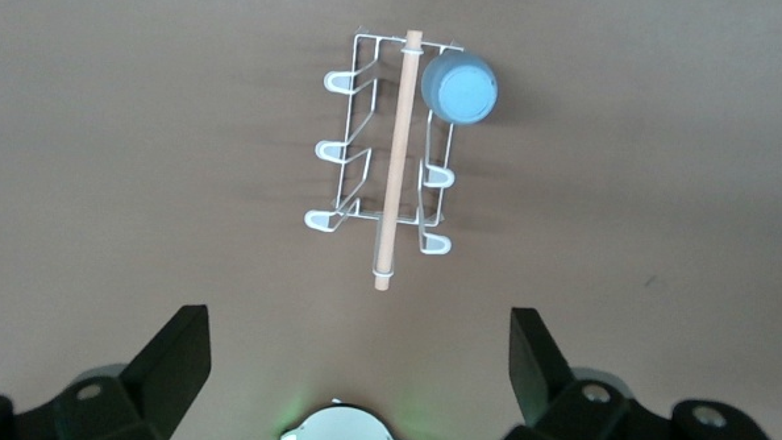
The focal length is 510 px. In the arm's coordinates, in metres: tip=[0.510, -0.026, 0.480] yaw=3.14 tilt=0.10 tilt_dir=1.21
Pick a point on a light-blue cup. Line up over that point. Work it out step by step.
Light-blue cup: at (458, 83)
Where the gripper would land: (392, 151)
Offset right in the image ≈ 0.062 m
Offset up in the image ≈ 0.060 m
Image right, in the arm's axes = (cos(yaw), sin(yaw)) = (cos(3.14), sin(3.14)) = (-1.000, 0.002)
Image up, in the arm's axes = (-sin(yaw), cos(yaw)) = (-0.002, -1.000)
Move = offset right × image right + offset up × image up = 0.062 × (-1.000, 0.002) + 0.060 × (-0.002, -1.000) = (-0.062, -0.060) m
New position = tip + move = (0.510, -0.026) + (-0.062, -0.060) = (0.448, -0.086) m
Distance to move = √((-0.062)² + (-0.060)²) = 0.086 m
Lined up to begin with (within 0.02 m)? 0.086 ≥ 0.02, so no
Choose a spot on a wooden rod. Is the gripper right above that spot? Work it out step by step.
Wooden rod: at (411, 50)
Where the gripper would land: (392, 151)
Offset right in the image ≈ 0.019 m
Offset up in the image ≈ 0.090 m
Image right, in the arm's axes = (cos(yaw), sin(yaw)) = (cos(3.14), sin(3.14)) = (-1.000, 0.002)
Image up, in the arm's axes = (-sin(yaw), cos(yaw)) = (-0.002, -1.000)
Move = offset right × image right + offset up × image up = 0.019 × (-1.000, 0.002) + 0.090 × (-0.002, -1.000) = (-0.019, -0.090) m
New position = tip + move = (0.510, -0.026) + (-0.019, -0.090) = (0.491, -0.116) m
Distance to move = √((-0.019)² + (-0.090)²) = 0.092 m
Lined up (within 0.02 m)? 0.092 ≥ 0.02, so no
